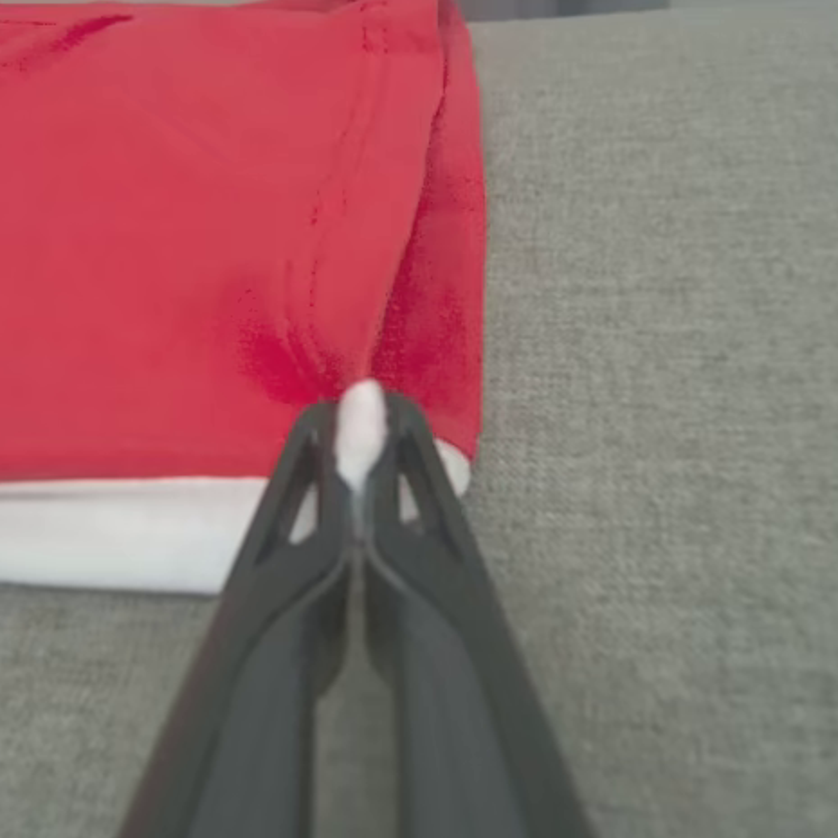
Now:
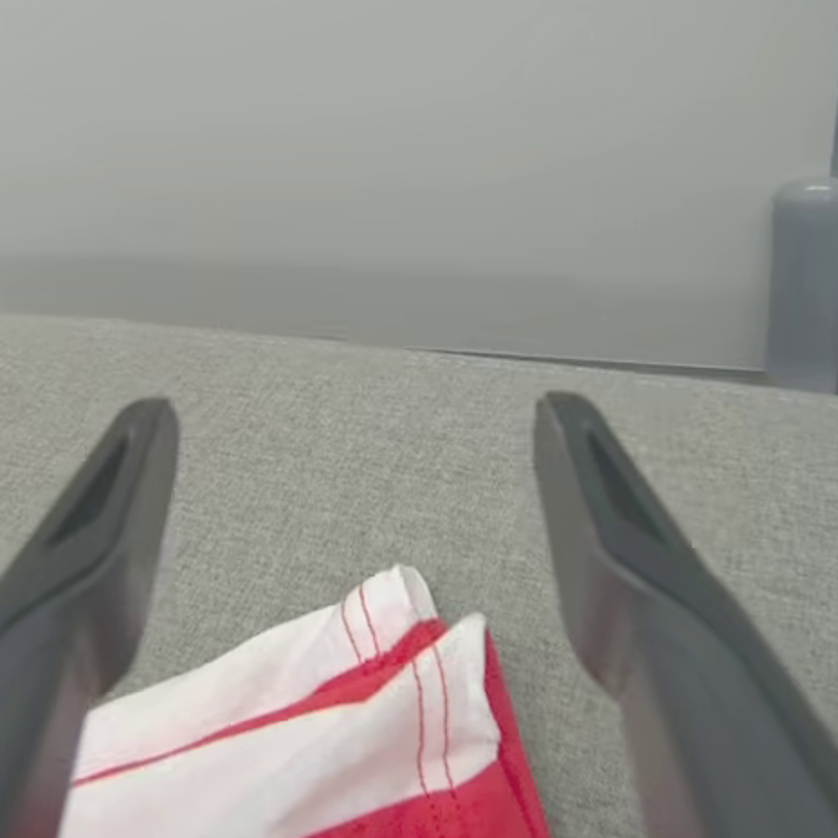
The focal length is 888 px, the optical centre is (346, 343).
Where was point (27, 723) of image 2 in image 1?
on the gripper
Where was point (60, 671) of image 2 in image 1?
on the gripper
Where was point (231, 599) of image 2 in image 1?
out of view
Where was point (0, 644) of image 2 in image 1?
on the gripper
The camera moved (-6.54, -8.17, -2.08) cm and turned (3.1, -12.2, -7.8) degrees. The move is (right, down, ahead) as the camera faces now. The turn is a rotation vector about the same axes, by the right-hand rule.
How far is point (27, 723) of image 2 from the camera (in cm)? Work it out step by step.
Match in image 1: it moves with the camera, so can't triangulate
Estimated depth ≈ 6.7 cm
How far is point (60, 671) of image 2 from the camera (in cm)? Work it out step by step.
Match in image 1: it moves with the camera, so can't triangulate
Estimated depth ≈ 7.2 cm
